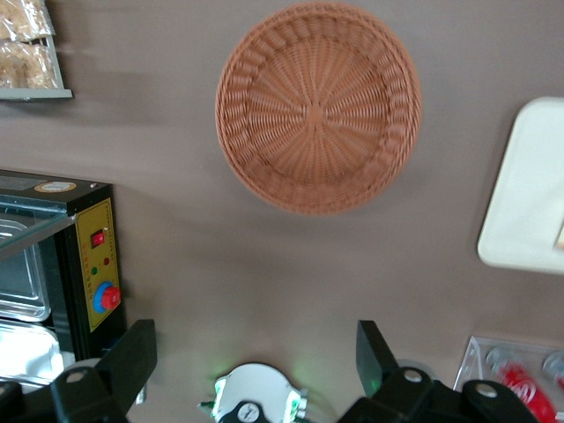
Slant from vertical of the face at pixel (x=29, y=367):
89 deg
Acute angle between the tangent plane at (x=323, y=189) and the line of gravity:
39 deg
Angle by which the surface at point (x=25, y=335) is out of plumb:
89 deg
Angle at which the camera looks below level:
69 deg
